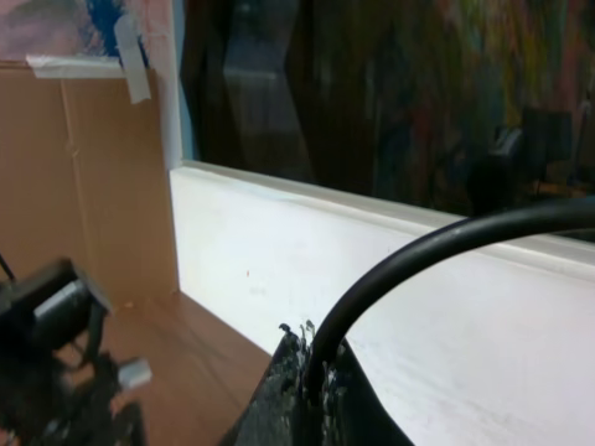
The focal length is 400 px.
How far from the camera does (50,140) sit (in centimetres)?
91.2

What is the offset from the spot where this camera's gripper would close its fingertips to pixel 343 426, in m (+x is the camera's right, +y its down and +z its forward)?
(0.005, -0.004, -0.035)

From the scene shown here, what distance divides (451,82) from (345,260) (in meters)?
0.347

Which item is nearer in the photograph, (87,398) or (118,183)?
(87,398)

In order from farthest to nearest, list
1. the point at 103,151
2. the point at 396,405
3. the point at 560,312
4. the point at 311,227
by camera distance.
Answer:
the point at 103,151 → the point at 311,227 → the point at 396,405 → the point at 560,312

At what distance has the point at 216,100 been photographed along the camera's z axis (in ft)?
3.408

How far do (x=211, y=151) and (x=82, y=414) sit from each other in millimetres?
810

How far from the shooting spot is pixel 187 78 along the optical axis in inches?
42.67

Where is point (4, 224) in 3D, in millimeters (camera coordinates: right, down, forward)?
(-639, 4, 883)

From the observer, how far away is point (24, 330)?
347 mm

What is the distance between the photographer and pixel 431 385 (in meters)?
0.575

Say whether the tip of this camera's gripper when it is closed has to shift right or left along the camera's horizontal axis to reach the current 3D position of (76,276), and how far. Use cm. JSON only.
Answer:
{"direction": "left", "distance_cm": 20.2}

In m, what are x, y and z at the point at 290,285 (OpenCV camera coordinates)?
(-0.013, 0.122, 0.787)

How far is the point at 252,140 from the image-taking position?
0.965 meters

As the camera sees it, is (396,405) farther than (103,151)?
No

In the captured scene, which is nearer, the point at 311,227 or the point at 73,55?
the point at 311,227

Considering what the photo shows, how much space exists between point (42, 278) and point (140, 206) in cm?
74.0

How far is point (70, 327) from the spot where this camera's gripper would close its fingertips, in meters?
0.341

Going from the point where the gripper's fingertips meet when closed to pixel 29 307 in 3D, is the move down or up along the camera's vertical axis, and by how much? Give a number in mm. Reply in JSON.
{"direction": "down", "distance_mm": 38}

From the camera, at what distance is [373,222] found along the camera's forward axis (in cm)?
61.3

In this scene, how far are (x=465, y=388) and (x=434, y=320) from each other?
0.316ft

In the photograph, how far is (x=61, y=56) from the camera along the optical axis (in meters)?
0.903

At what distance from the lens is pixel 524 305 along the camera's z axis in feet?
1.516

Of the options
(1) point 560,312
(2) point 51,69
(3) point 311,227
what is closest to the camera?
(1) point 560,312

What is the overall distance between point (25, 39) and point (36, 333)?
2.576 ft

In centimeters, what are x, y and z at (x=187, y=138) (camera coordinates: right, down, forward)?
(-30.3, -23.6, 112.0)

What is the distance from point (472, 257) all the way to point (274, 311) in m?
0.458
